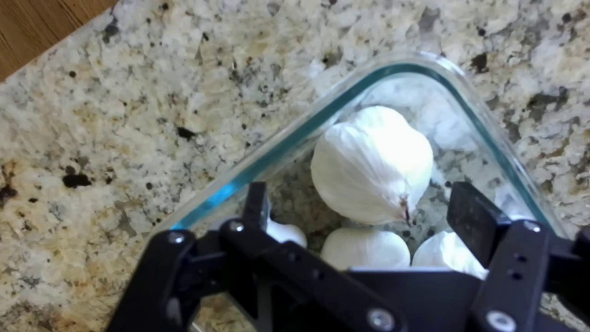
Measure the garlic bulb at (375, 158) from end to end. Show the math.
Real span ≈ 5.8 cm
Endpoints: (343, 216), (400, 114)
Span in the image = √((400 - 343)² + (216 - 114)²) = 117 px
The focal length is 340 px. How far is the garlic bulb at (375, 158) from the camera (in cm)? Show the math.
Distance = focal length × real span / span in the image = 340 × 5.8 / 117 = 16.9 cm
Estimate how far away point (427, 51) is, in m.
0.182
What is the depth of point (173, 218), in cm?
21.1
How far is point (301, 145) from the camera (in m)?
0.197
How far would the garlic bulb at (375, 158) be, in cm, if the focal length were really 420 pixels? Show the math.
Distance = focal length × real span / span in the image = 420 × 5.8 / 117 = 20.8 cm
